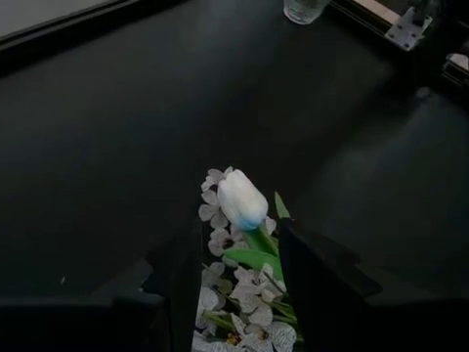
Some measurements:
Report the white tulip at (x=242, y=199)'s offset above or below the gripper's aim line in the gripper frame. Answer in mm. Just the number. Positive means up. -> -42
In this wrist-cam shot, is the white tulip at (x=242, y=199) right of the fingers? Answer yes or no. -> yes
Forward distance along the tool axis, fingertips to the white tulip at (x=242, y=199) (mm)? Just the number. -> 125
